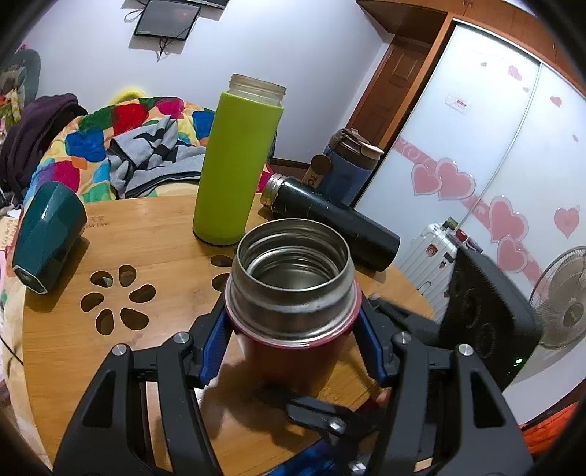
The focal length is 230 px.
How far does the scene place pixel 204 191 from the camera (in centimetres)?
21.5

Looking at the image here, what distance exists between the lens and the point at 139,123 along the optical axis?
1.807 ft

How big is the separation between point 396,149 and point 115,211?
5.308ft

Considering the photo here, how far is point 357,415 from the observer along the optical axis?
0.296 feet

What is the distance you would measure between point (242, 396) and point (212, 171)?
0.199 metres

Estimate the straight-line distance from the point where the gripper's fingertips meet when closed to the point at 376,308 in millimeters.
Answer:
89

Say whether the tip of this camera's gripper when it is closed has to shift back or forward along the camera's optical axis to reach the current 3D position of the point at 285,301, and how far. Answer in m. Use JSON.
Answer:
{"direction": "back", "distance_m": 0.052}

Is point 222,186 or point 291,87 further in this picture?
point 291,87

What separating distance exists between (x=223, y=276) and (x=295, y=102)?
7.186 feet

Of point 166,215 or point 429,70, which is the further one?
point 429,70

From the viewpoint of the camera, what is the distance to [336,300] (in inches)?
3.33

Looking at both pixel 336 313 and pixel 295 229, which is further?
pixel 295 229

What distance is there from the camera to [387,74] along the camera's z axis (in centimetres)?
186.6

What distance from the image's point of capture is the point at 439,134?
1.120 metres

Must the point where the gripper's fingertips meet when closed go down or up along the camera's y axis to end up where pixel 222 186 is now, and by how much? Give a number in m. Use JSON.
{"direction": "up", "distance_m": 0.084}

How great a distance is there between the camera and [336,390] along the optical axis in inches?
6.56

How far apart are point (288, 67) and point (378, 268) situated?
2039 mm

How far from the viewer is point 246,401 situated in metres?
0.136

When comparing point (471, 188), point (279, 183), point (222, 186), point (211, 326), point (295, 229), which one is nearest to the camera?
point (211, 326)

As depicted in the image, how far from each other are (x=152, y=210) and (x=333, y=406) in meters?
0.288

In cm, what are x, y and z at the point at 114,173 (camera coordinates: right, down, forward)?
(-46.2, -16.6, 42.9)

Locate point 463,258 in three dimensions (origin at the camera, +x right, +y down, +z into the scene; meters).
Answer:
(0.107, 0.013, 0.111)

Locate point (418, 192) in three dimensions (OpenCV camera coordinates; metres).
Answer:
(0.823, -0.294, 1.300)

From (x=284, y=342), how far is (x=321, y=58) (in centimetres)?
238.7

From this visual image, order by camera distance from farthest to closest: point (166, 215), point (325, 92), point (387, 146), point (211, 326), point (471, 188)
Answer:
point (325, 92) → point (387, 146) → point (471, 188) → point (166, 215) → point (211, 326)

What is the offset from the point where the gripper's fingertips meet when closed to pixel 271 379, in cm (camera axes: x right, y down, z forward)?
(-1.2, 4.5, -2.3)

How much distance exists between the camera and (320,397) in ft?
0.512
